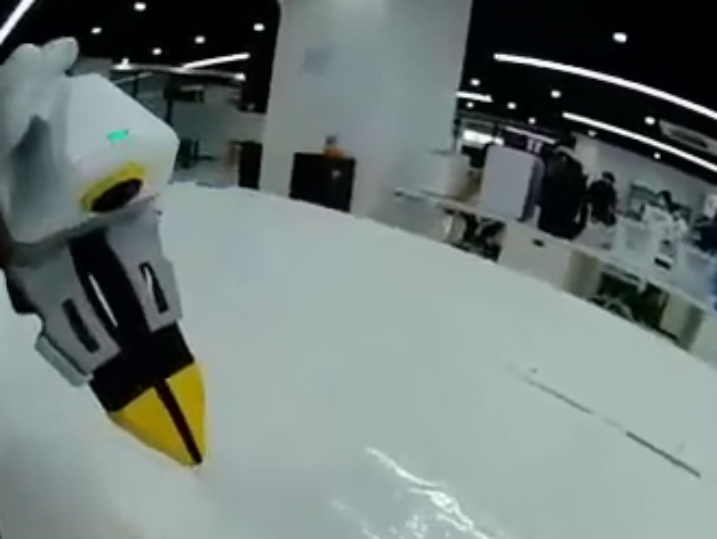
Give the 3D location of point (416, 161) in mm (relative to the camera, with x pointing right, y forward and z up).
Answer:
(391, 3054, 738)

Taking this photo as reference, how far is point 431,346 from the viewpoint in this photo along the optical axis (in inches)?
23.94

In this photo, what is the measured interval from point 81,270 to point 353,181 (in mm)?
2720

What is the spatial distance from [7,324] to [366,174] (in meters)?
2.536

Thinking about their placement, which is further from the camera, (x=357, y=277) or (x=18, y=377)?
(x=357, y=277)

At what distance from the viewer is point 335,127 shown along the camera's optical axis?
9.413 ft

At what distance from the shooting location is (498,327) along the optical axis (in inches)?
29.22

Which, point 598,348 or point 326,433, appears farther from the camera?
point 598,348

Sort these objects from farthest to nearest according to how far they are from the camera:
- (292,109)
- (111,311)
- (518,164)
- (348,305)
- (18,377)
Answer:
(292,109)
(518,164)
(348,305)
(18,377)
(111,311)

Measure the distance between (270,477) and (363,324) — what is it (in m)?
0.337

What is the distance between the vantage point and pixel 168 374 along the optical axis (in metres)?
0.205

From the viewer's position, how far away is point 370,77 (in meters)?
2.734

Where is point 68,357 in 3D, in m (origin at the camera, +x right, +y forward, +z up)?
(-0.128, 0.173, -0.033)

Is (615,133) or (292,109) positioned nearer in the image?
(292,109)

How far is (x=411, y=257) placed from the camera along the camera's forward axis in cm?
109.7

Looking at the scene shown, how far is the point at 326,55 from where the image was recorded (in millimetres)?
2794

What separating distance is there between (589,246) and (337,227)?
1.563m

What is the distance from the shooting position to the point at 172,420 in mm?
201

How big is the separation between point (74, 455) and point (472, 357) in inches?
19.21

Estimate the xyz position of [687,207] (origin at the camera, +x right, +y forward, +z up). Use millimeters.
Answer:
(3674, 4215, 944)

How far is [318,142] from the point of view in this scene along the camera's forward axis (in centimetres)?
293.4

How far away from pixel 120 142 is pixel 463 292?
2.644 ft

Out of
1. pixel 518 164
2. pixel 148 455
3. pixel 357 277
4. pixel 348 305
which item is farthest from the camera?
pixel 518 164
